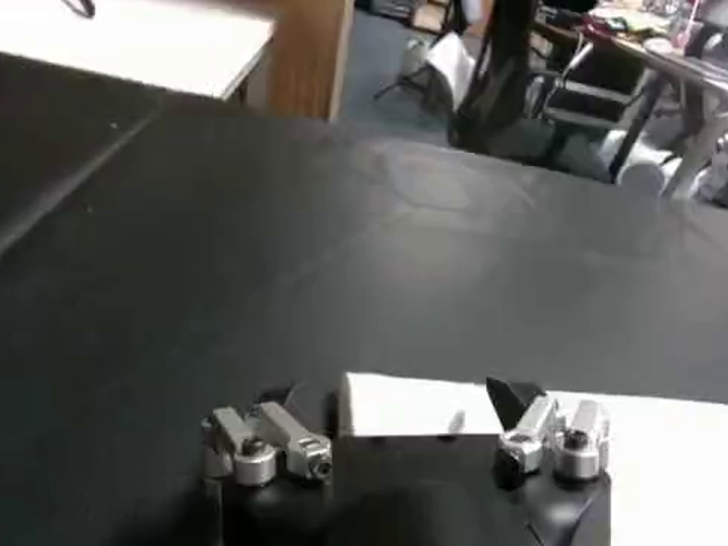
<question>Measure the straight-line distance from the surface at (599, 202) to the surface at (706, 387).</question>
<answer>24.7 cm</answer>
<question>How far off is the surface at (0, 184) from the surface at (475, 245)?</question>
<answer>33.6 cm</answer>
<question>How far away does the surface at (232, 175) sit from the point where this was shot?</question>
<answer>39.9 cm</answer>
<question>Work out how far the surface at (28, 48) is from the camera's viewpoint.</question>
<answer>55.4 cm</answer>
<question>Let me know how far beyond the surface at (0, 184) the surface at (599, 202) sits along the viewing direction.</question>
<answer>16.9 cm</answer>
<question>Calculate the distance from the surface at (232, 175) to the surface at (28, 48).</question>
<answer>35.5 cm</answer>
